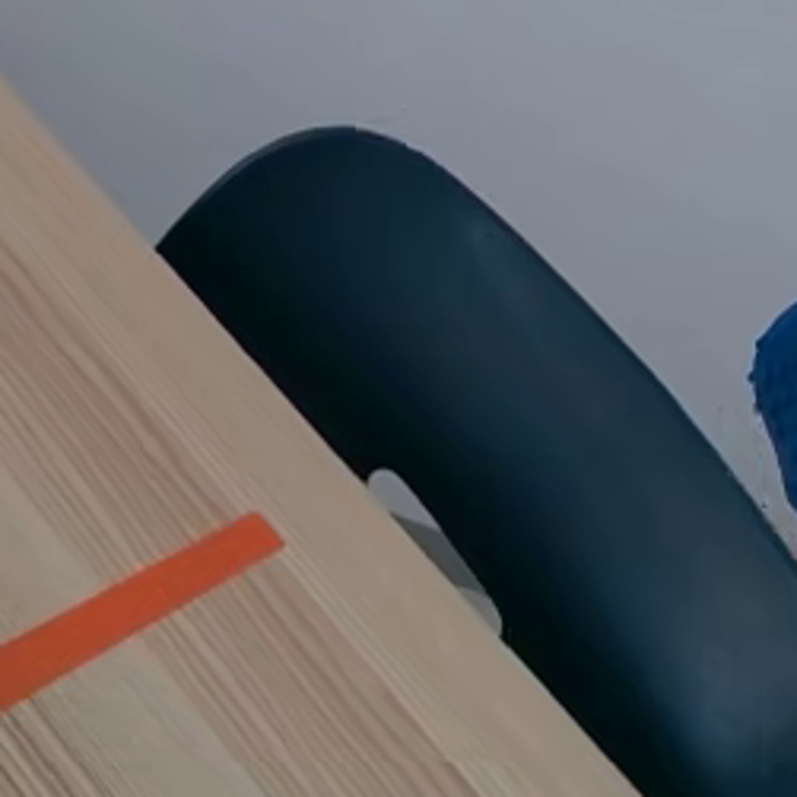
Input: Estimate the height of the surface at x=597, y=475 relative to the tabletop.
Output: 4 centimetres.
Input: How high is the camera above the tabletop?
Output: 37 centimetres.
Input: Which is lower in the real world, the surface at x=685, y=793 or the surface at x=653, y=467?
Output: The surface at x=685, y=793.
